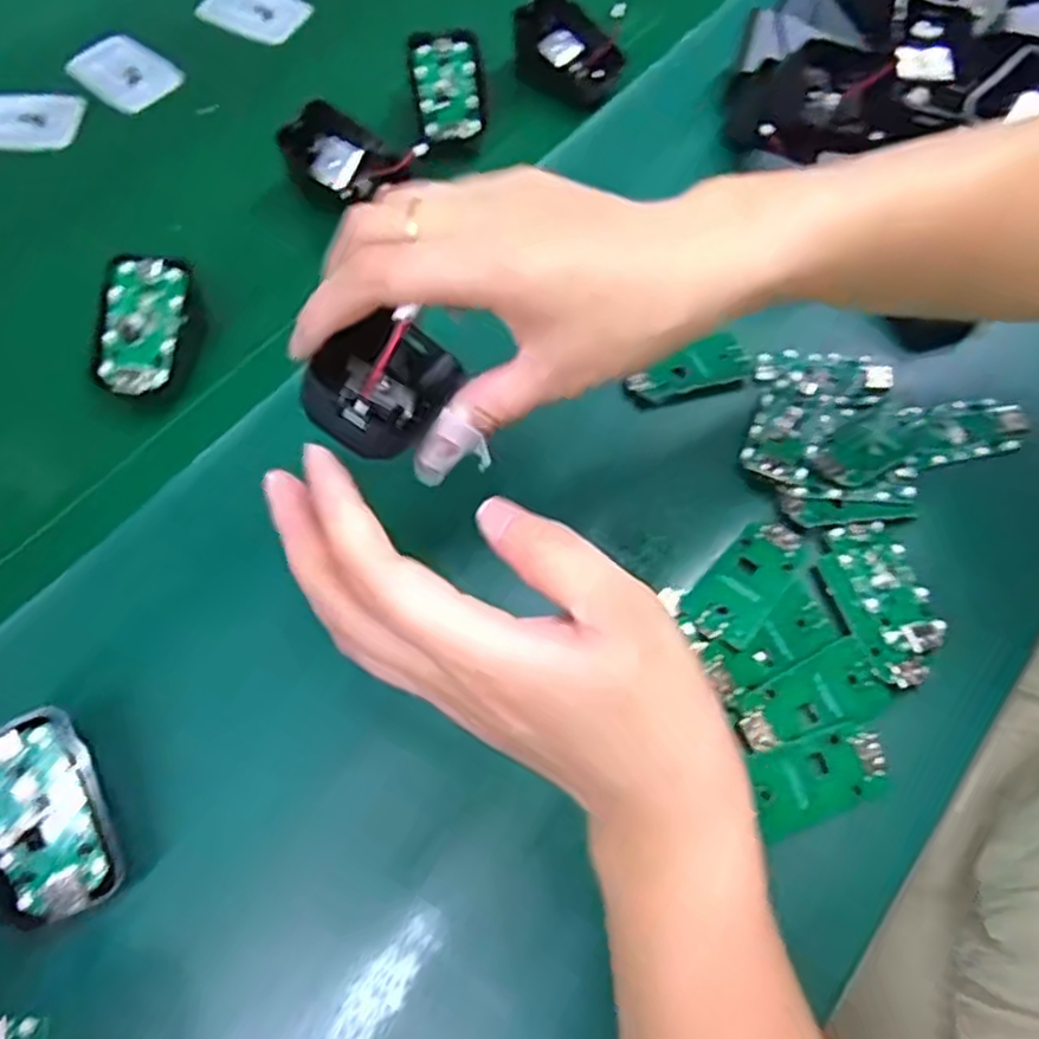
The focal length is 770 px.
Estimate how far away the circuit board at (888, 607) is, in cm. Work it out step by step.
Opposite edges: (832, 528), (921, 684)
True size ≈ 7.7 cm
Size in pixels = √((921 - 832)² + (684 - 528)²) = 180 px
Depth = focal length × true size / size in pixels = 770 × 7.7 / 180 = 32.9 cm
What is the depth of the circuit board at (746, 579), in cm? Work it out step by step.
Opposite edges: (795, 533), (692, 642)
True size ≈ 6.5 cm
Size in pixels = √((795 - 692)² + (642 - 533)²) = 150 px
Depth = focal length × true size / size in pixels = 770 × 6.5 / 150 = 33.4 cm
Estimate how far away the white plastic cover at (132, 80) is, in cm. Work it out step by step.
Opposite edges: (65, 66), (184, 79)
True size ≈ 7.6 cm
Size in pixels = √((184 - 65)² + (79 - 66)²) = 120 px
Depth = focal length × true size / size in pixels = 770 × 7.6 / 120 = 48.8 cm
